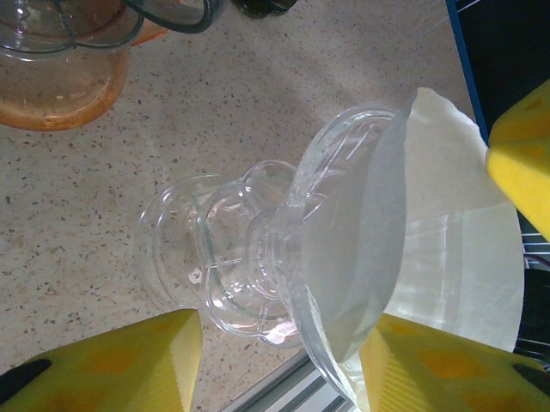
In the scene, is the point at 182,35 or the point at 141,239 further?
the point at 182,35

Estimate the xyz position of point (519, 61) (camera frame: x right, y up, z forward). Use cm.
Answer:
(40.7, 24.0, 55.1)

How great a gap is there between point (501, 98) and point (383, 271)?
0.659 meters

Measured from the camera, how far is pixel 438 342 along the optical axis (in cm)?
7.1

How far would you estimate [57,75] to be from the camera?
0.693ft

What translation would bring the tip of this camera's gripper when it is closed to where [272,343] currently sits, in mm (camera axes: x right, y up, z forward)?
(-3, -83, 188)

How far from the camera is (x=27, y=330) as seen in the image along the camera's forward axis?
190mm

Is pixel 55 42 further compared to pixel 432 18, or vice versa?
pixel 432 18

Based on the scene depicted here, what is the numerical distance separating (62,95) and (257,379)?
0.825ft

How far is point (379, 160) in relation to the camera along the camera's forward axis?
9.0 centimetres

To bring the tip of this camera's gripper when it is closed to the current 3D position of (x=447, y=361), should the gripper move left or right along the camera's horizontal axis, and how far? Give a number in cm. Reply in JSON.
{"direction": "right", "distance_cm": 3.4}

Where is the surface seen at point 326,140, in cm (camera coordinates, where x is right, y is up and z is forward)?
(1.7, 2.2, 11.2)

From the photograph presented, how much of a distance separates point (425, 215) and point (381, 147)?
67 mm

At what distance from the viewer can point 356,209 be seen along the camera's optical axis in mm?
92

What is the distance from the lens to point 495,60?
0.576 m

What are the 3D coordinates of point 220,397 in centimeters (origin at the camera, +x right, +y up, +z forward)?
(-4.1, -14.6, 25.1)

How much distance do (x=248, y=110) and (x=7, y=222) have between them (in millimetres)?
194

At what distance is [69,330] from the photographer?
20.1cm

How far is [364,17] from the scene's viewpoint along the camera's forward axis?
0.418 m

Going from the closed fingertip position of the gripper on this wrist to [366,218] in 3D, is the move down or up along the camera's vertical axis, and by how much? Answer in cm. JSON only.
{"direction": "up", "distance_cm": 3.1}

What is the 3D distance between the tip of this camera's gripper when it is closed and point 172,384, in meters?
0.033

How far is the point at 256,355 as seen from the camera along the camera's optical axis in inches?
10.75

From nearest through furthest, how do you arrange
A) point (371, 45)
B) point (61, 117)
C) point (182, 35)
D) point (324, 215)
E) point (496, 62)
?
point (324, 215), point (61, 117), point (182, 35), point (371, 45), point (496, 62)

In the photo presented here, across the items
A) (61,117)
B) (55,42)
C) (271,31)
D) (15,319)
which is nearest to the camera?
(55,42)

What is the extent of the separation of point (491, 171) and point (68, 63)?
0.248m

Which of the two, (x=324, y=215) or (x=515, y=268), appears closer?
(x=324, y=215)

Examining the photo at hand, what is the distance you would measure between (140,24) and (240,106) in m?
0.143
